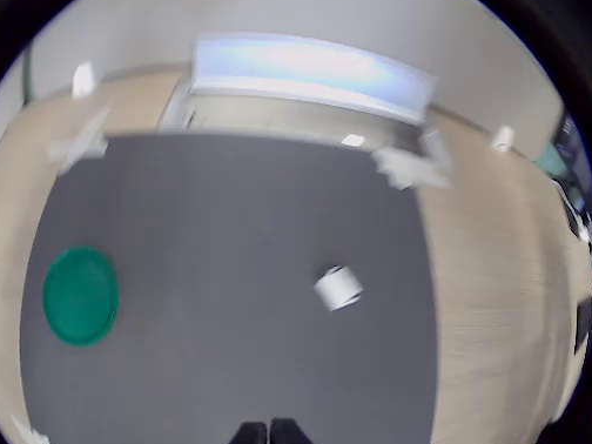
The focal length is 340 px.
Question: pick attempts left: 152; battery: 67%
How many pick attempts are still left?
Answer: 152 pick attempts.

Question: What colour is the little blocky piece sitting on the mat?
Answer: The little blocky piece is white.

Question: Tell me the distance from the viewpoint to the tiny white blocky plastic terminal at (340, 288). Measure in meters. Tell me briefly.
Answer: Roughly 0.245 m.

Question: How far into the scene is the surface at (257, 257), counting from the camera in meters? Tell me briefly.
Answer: Roughly 0.256 m.

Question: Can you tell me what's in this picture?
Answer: A view from above shows a mat taped to a wooden table, with a round disc and a small blocky piece resting on it.

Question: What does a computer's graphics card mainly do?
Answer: It mainly produces the images that are shown on the screen.

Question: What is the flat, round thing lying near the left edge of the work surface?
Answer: It looks like a plastic lid.

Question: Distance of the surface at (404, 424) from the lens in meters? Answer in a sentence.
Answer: I'd estimate 0.207 m.

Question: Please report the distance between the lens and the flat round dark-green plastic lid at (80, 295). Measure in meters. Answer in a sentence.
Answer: The flat round dark-green plastic lid at (80, 295) sits about 0.208 m away.

